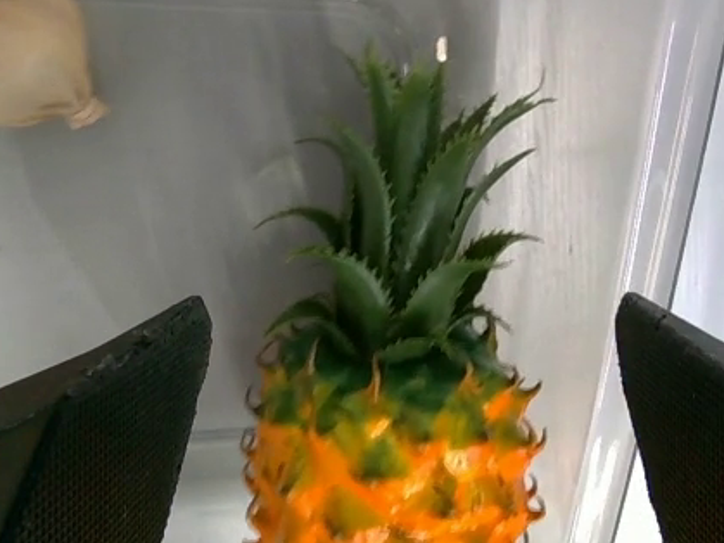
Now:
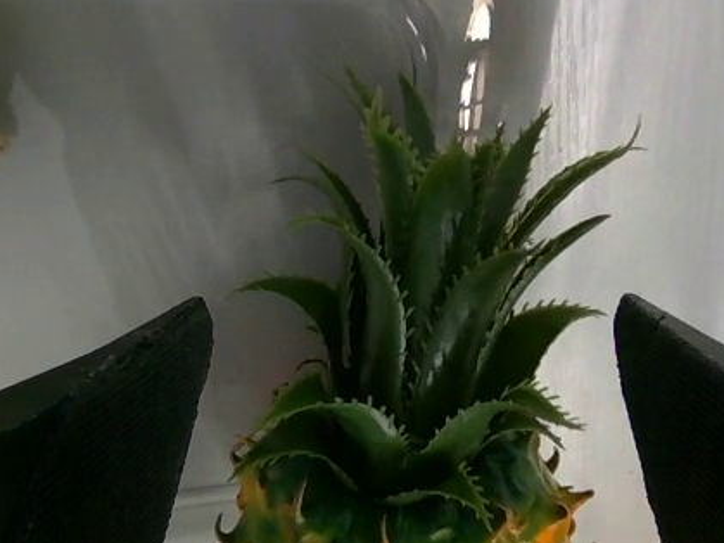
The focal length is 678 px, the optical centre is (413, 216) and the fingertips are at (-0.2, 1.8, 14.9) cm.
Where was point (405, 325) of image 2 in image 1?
[389, 213]
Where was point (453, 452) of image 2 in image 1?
[426, 317]
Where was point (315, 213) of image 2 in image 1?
[326, 168]
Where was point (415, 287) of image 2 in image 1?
[397, 181]
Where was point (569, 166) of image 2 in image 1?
[506, 108]
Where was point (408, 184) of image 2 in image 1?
[390, 107]
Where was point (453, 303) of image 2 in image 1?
[423, 197]
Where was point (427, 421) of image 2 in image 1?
[406, 291]
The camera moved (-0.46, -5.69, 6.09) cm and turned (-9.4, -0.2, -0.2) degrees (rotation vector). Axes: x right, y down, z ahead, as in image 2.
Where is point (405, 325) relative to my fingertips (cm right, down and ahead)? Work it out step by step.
Match in image 1: (389, 213)
Lens distortion: small
With the camera's turn undone = (389, 213) rotated by (9.4, 0.2, 0.2) degrees = (391, 101)
Disparity in y = 101 - 325 = -224 px
Pixels from centre = 101 - 216 = -115 px
Depth = (focal length × move down - pixels from centre × move ahead) / disparity = (678 × (-5.69) - (-115) × 6.09) / (-224) = (-3857.82 - (-700.35)) / (-224) = -3157.47 / (-224) = 14.1 cm
Right of the camera = (x - centre x) × depth / focal length = (405 - 413) × 14.1 / 678 = -0.2 cm
Down from the camera = (y - centre y) × depth / focal length = (325 - 216) × 14.1 / 678 = 2.3 cm
From the fingertips = (right, down, depth) - fingertips = (-0.2, 2.3, 14.1) - (-0.2, 1.8, 14.9) = (0.0, 0.5, -0.8) cm
Is that point where the fingertips would close? yes
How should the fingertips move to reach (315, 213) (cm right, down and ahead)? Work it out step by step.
Match in image 1: (326, 168)
Lens distortion: small
With the camera's turn undone = (326, 168) rotated by (9.4, 0.2, 0.2) degrees = (327, 54)
Disparity in y = 54 - 213 = -159 px
Pixels from centre = 54 - 216 = -162 px
Depth = (focal length × move down - pixels from centre × move ahead) / disparity = (678 × (-5.69) - (-162) × 6.09) / (-159) = (-3857.82 - (-986.58)) / (-159) = -2871.24 / (-159) = 18.1 cm
Right of the camera = (x - centre x) × depth / focal length = (315 - 413) × 18.1 / 678 = -2.6 cm
Down from the camera = (y - centre y) × depth / focal length = (213 - 216) × 18.1 / 678 = -0.1 cm
From the fingertips = (right, down, depth) - fingertips = (-2.6, -0.1, 18.1) - (-0.2, 1.8, 14.9) = (-2.4, -1.9, 3.2) cm
Is that point where the fingertips would close? no
